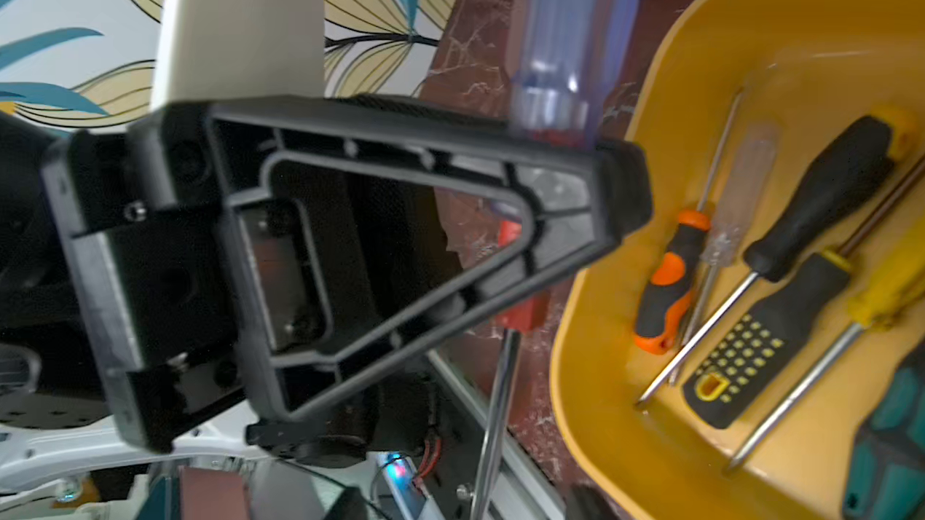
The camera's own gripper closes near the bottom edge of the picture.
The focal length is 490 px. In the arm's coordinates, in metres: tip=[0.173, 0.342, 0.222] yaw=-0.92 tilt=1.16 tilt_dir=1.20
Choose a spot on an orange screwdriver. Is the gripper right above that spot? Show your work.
Orange screwdriver: at (661, 316)
Spot straight below the gripper: (831, 496)
Offset right in the image ≈ -0.052 m
Offset up in the image ≈ 0.082 m
Image right, in the arm's axes = (cos(yaw), sin(yaw)) = (cos(-0.92), sin(-0.92)) = (0.606, -0.796)
Image up, in the arm's axes = (-sin(yaw), cos(yaw)) = (0.796, 0.606)
Move = offset right × image right + offset up × image up = -0.052 × (0.606, -0.796) + 0.082 × (0.796, 0.606) = (0.034, 0.091) m
Target = tip + move = (0.173, 0.342) + (0.034, 0.091) = (0.207, 0.433) m
Length of the move = √(0.034² + 0.091²) = 0.097 m
Lined up (within 0.02 m)? 0.097 ≥ 0.02, so no
